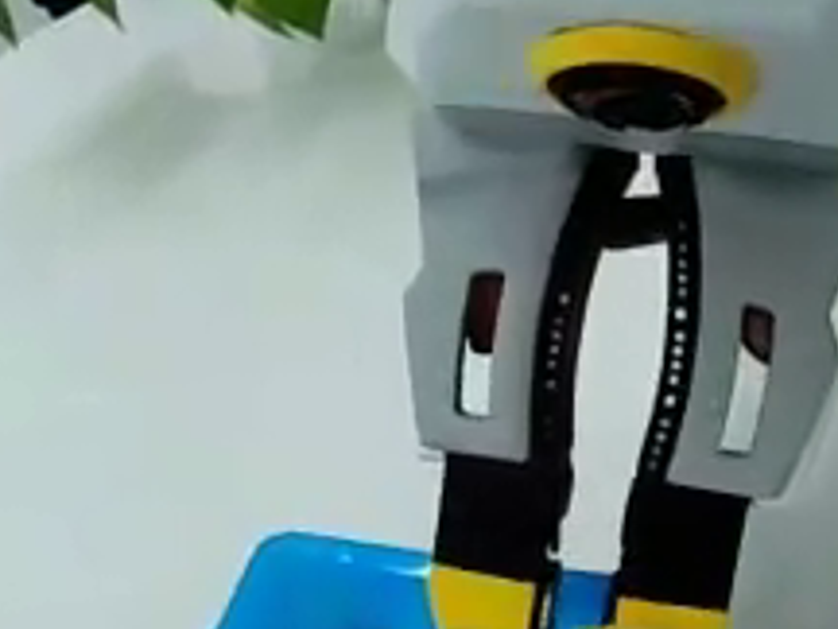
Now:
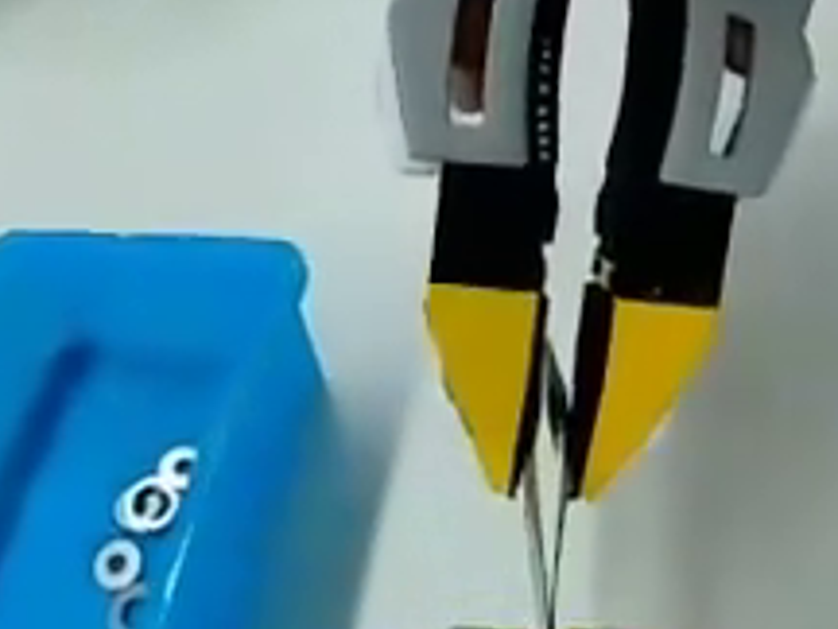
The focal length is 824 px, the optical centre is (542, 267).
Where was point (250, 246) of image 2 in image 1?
hidden
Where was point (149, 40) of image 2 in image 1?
[354, 241]
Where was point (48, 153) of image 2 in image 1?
[255, 374]
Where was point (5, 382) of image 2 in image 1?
out of view
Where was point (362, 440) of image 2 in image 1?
out of view
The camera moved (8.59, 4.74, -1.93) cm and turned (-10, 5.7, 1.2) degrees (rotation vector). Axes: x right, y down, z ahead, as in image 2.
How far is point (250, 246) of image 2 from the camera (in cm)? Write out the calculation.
In image 1: hidden, so can't triangulate
Depth ≈ 22.2 cm
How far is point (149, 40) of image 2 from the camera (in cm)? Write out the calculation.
In image 1: (354, 241)
Lens distortion: too large to triangulate
Depth ≈ 42.4 cm
